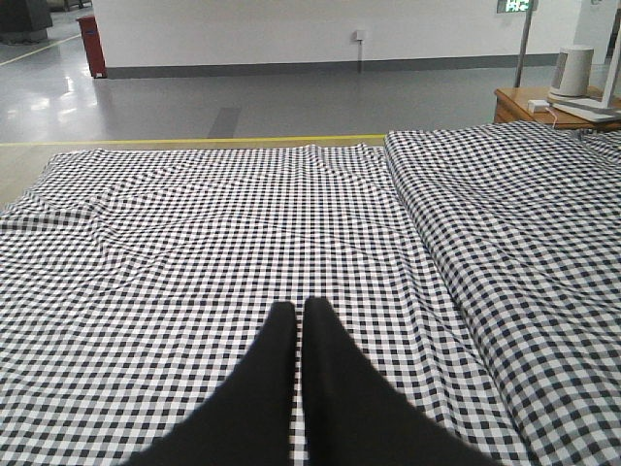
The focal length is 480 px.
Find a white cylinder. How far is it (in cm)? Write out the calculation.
Location: (570, 82)
Opposite edges: (567, 97), (576, 45)
Apparent size = sqrt((576 - 567)^2 + (97 - 45)^2) = 53 px
True size ≈ 18.8 cm
Distance = focal length * true size / apparent size = 480 * 18.8 / 53 = 170.3 cm
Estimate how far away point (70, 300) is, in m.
0.855
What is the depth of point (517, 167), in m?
1.110
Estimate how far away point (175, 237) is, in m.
1.028
